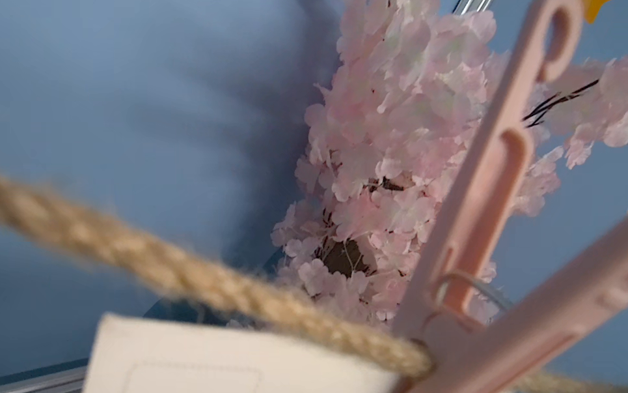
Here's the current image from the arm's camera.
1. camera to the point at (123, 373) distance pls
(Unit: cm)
5.4
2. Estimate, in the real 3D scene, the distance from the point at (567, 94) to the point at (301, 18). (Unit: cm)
26.9
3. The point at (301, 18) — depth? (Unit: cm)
50.4
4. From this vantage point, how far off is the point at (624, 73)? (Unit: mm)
461
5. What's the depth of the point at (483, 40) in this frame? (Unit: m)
0.398
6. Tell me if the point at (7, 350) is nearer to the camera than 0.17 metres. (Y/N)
N
